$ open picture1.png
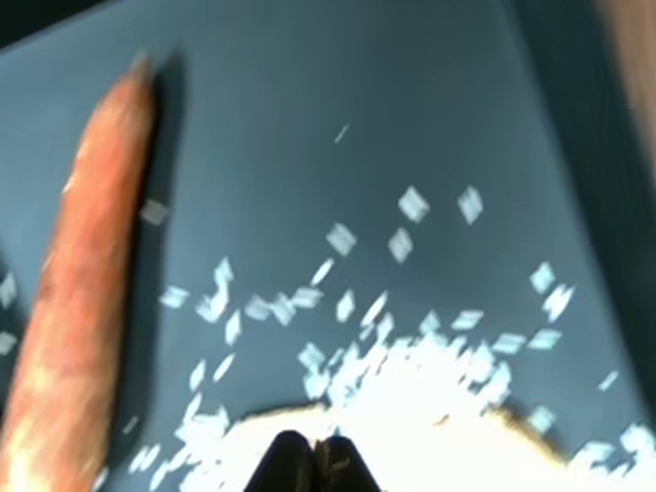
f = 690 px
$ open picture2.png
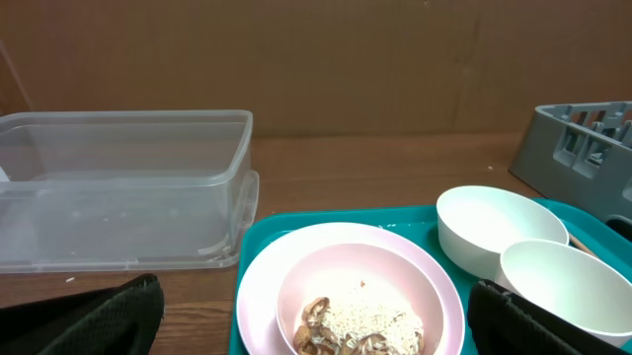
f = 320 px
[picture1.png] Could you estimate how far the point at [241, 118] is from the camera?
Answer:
6.9 inches
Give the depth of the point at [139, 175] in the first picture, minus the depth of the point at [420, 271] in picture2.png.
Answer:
-3.0 inches
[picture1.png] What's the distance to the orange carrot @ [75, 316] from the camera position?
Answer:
7.0 inches
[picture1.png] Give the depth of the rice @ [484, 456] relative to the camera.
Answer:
7.2 inches
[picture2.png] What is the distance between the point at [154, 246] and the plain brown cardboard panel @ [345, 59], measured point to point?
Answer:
16.8 inches
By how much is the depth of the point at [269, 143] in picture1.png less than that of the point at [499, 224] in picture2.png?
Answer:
7.5 inches
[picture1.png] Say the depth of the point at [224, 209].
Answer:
7.1 inches
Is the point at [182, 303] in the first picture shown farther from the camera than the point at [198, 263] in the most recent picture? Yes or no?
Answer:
no
